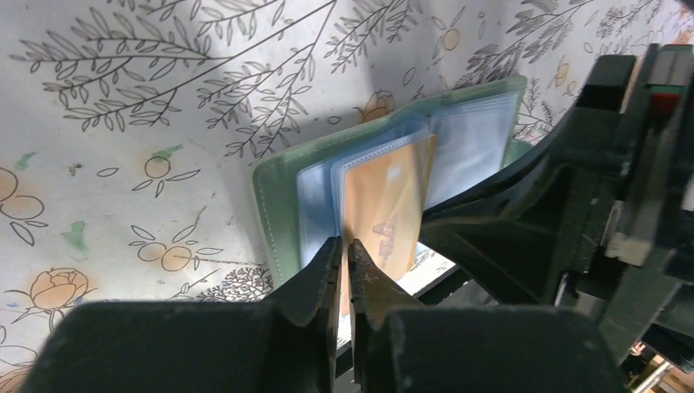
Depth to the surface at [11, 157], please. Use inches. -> 3.9in
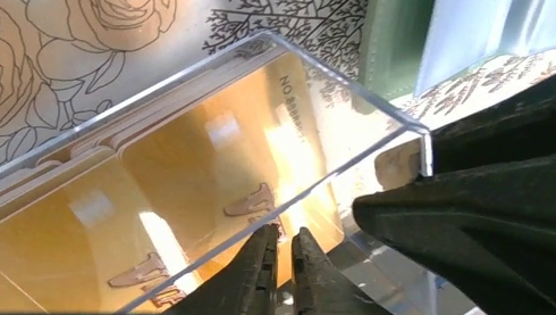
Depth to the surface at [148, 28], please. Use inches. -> 4.9in
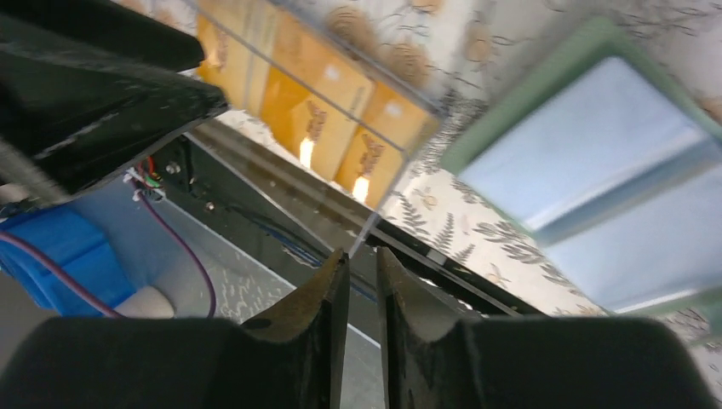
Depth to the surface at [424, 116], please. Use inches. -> 8.3in
